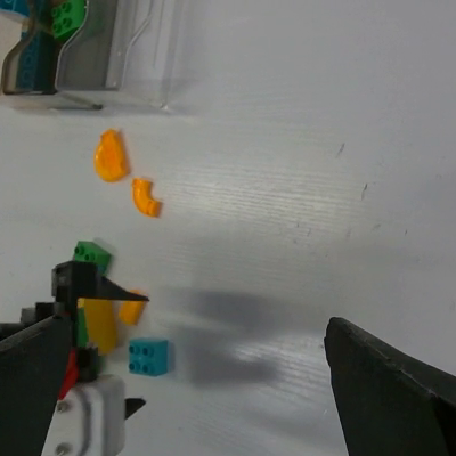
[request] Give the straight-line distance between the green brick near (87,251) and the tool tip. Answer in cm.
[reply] 32.5 centimeters.
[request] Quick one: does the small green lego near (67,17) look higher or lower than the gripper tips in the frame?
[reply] The small green lego near (67,17) is higher in the frame.
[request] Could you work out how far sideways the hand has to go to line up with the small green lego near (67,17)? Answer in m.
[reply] Roughly 0.145 meters to the left.
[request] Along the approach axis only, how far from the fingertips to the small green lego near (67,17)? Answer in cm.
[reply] 40.6 centimeters ahead.
